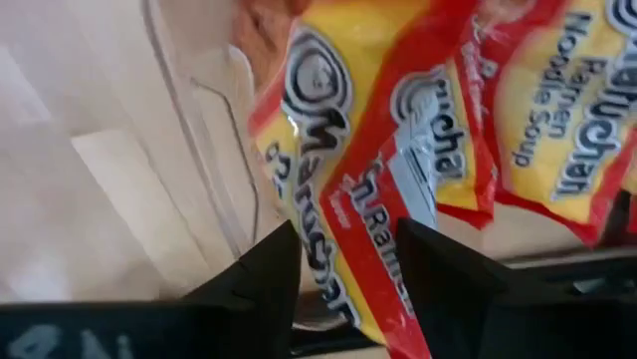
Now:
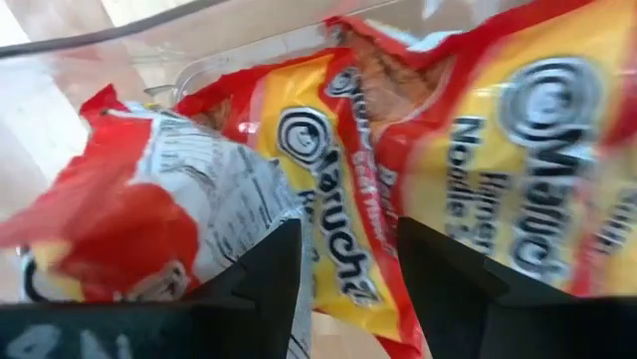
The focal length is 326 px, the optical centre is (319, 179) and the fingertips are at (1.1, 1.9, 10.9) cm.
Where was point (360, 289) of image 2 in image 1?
[453, 166]
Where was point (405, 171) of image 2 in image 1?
[506, 64]
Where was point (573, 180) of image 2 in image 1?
out of view
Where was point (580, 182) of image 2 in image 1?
out of view
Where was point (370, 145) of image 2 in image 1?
[479, 39]
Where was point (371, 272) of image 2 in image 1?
[466, 148]
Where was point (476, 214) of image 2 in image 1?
[558, 102]
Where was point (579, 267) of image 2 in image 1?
[628, 144]
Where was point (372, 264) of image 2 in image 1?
[468, 140]
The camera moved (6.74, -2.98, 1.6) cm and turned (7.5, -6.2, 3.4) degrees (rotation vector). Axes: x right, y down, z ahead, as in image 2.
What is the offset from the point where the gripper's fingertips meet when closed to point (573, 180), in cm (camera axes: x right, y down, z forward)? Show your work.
In image 1: out of view, so can't triangulate
Depth by eye ≈ 9.2 cm
Right of the camera = (x - centre x) * depth / focal length = (573 - 319) * 9.2 / 326 = 7.2 cm
Down from the camera = (y - centre y) * depth / focal length = (180 - 179) * 9.2 / 326 = 0.0 cm
Offset = (right, down, depth) - fingertips = (7.2, 0.0, 9.2) - (1.1, 1.9, 10.9) = (6.1, -1.9, -1.7) cm
Between the fingers? no
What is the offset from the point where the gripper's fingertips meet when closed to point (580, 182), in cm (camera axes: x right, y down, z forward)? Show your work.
In image 1: out of view, so can't triangulate
Depth by eye ≈ 9.2 cm
Right of the camera = (x - centre x) * depth / focal length = (580 - 319) * 9.2 / 326 = 7.4 cm
Down from the camera = (y - centre y) * depth / focal length = (182 - 179) * 9.2 / 326 = 0.1 cm
Offset = (right, down, depth) - fingertips = (7.4, 0.1, 9.2) - (1.1, 1.9, 10.9) = (6.3, -1.8, -1.7) cm
Between the fingers? no
